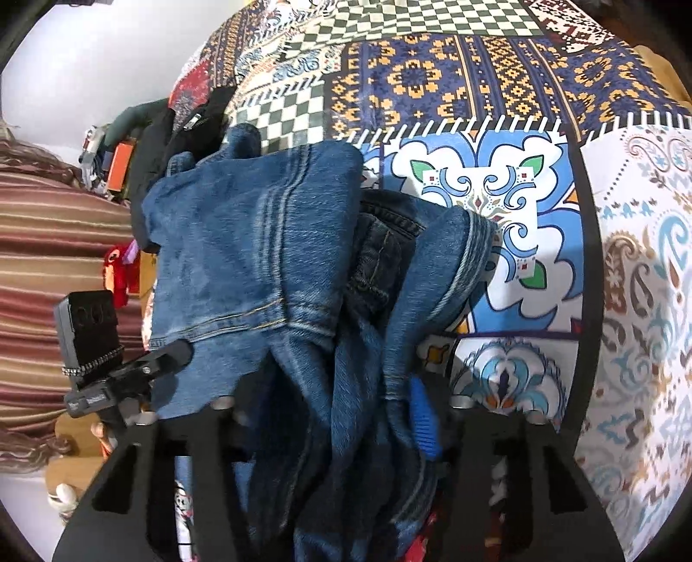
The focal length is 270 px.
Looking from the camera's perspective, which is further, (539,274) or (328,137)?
(328,137)

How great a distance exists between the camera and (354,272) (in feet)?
0.384

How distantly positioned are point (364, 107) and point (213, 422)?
7.77 inches

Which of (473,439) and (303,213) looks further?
(303,213)

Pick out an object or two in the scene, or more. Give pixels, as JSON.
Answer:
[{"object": "jeans", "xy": [260, 260]}, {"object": "patterned bedspread", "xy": [627, 281]}]

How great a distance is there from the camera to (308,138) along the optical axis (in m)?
0.178

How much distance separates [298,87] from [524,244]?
205 mm

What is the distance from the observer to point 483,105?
11.4 centimetres

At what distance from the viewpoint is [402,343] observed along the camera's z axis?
10.3 centimetres

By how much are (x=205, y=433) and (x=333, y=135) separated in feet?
0.616

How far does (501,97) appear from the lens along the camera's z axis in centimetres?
10.6

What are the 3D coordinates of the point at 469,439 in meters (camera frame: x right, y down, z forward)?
(0.034, 0.040, 0.055)

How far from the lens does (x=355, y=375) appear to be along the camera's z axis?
0.319 feet

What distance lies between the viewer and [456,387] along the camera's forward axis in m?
0.122

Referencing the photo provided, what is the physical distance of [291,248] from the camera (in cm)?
10.2

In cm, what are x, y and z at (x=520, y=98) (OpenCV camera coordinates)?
(10.7, -11.0, 9.9)

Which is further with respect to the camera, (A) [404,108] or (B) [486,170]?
(A) [404,108]

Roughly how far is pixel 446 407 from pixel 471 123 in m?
0.146
